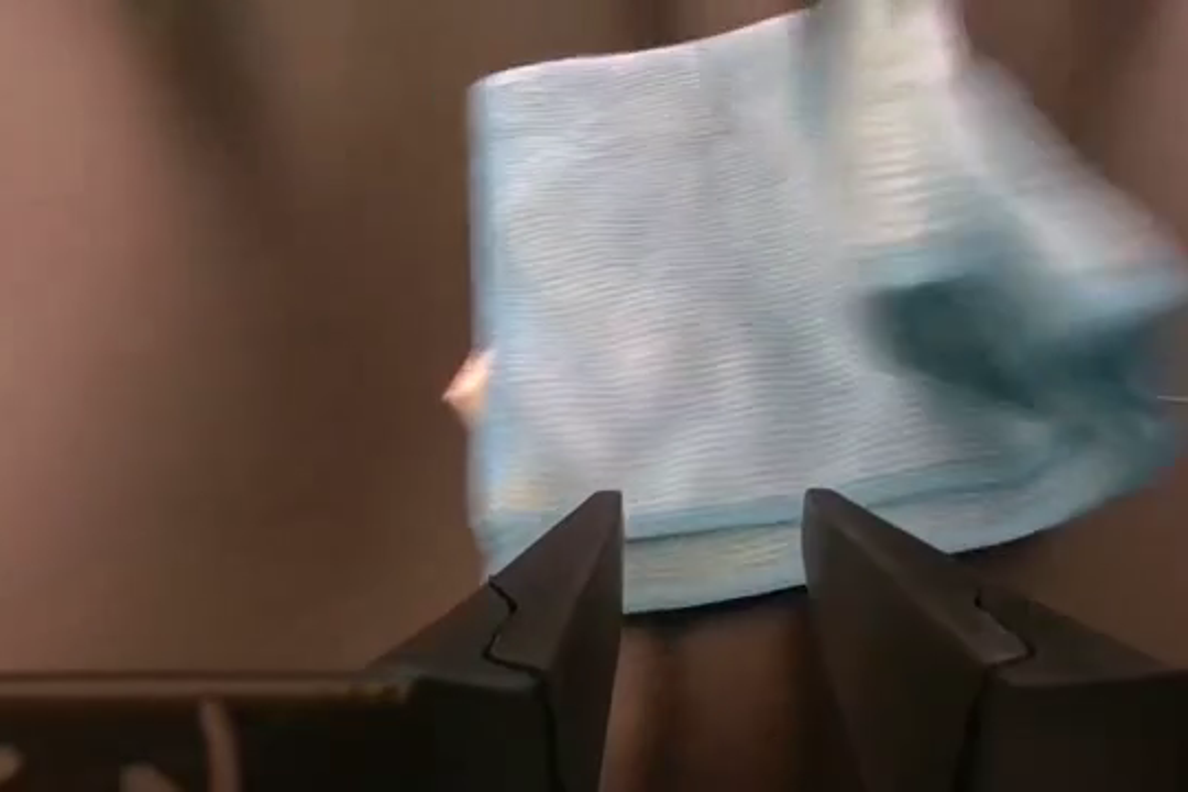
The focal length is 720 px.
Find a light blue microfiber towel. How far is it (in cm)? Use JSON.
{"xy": [826, 289], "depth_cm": 15.5}
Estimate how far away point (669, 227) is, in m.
0.17
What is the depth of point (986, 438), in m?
0.14
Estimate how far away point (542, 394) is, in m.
0.15
